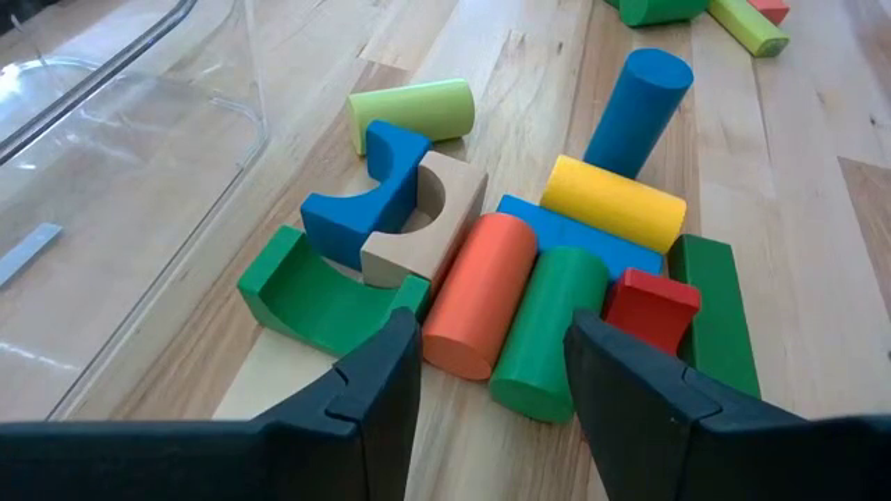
**Suppose a calibration error shifted a marker from the orange cylinder located at (x=481, y=294) to the blue cylinder located at (x=636, y=112). In which direction is the shift, left or right?
A: left B: right**
B

**Is the blue cylinder located at (x=636, y=112)'s pixel x-coordinate less than half the image width?
A: no B: yes**
A

**A point one quarter of the way from the orange cylinder located at (x=481, y=294) toward the red block located at (x=650, y=309) lies on which side of the orange cylinder located at (x=481, y=294), right or left?
A: left B: right**
B

**Suppose two copies of the red block located at (x=650, y=309) slid sideways at the same speed in opposite directions. Which way, right or left, is the one that exits the photo last going?
A: left B: right**
A

